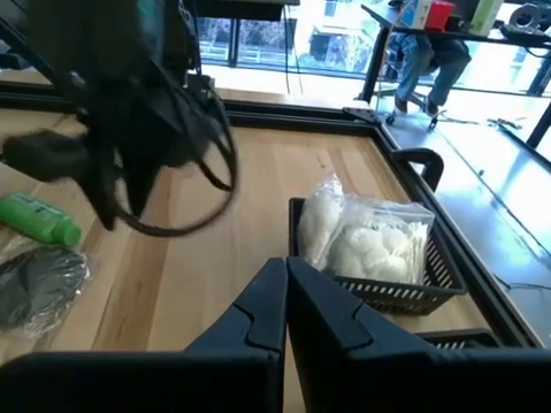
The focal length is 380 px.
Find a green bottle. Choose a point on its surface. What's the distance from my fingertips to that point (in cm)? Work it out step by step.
Where the fingertips would meet: pixel (291, 270), depth ≈ 10.9 cm
Green bottle: pixel (23, 212), depth ≈ 38.1 cm
Ahead = object depth - fingertip depth = 38.1 - 10.9 = 27.2 cm
Right of the fingertips ≈ -24.8 cm
Down from the fingertips ≈ -1.2 cm
Total distance = sqrt(ahead^2 + right^2 + down^2) = sqrt(27.2^2 + (-24.8)^2 + (-1.2)^2) = 36.8 cm
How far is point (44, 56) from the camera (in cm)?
20.1
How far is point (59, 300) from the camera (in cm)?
32.8
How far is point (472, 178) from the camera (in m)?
2.389
